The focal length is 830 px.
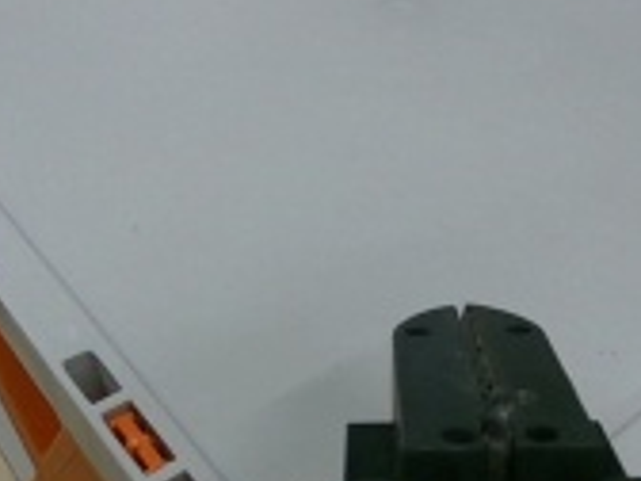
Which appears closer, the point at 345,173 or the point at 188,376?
the point at 188,376

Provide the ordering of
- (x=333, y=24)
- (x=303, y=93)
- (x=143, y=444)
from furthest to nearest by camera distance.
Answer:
(x=333, y=24) > (x=303, y=93) > (x=143, y=444)

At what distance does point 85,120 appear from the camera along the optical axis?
0.563 ft

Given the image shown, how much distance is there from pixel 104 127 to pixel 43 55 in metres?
0.035

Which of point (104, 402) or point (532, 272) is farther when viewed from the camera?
point (532, 272)

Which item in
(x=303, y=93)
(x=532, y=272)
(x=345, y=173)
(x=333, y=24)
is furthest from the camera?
(x=333, y=24)

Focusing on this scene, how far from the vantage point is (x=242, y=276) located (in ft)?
0.443

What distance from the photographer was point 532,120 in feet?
0.562

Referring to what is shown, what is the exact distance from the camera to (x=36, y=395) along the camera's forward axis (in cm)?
18.1

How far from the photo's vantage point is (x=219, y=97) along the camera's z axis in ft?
0.587

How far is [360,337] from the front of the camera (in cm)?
11.9

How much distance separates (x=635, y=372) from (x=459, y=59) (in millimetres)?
96

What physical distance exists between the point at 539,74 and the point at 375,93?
3.8 cm

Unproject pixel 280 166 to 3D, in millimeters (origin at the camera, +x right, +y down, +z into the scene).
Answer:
(-7, -14, 159)

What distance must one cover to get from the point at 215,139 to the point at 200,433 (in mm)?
73

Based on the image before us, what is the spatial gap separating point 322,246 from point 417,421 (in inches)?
2.54

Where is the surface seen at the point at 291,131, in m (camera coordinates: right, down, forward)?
(-0.005, -0.021, 0.169)

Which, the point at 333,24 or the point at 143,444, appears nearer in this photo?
the point at 143,444

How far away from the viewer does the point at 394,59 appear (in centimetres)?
19.1

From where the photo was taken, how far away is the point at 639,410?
0.325 ft

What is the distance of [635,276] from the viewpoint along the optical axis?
0.438 feet

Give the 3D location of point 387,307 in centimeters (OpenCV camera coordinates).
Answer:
(1.0, 1.0, 12.4)
